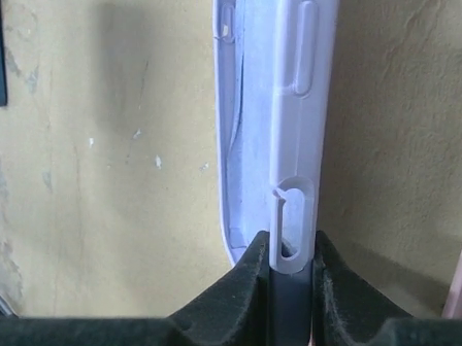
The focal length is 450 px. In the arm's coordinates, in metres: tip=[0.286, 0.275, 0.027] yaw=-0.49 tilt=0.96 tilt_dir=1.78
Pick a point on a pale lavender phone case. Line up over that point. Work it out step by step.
Pale lavender phone case: pixel (279, 64)
Going straight down, the gripper lands at: (322, 230)
Gap right in the picture: about 0.033 m (measured parallel to the ground, though from here the point appears left of the landing spot)
Gap up in the picture: about 0.053 m
Picture right, in the arm's axes = (cos(yaw), sin(yaw)) = (cos(-0.49), sin(-0.49)) = (0.882, -0.471)
Picture up, in the arm's axes = (-sin(yaw), cos(yaw)) = (0.471, 0.882)
Move = gap right * picture right + gap up * picture up = 0.033 * (0.882, -0.471) + 0.053 * (0.471, 0.882) = (0.054, 0.031) m
New position = tip + move = (0.286, 0.275) + (0.054, 0.031) = (0.340, 0.306) m
Length of the move = sqrt(0.054^2 + 0.031^2) = 0.062 m
Lined up already (within 0.02 m)? 0.062 >= 0.02, so no
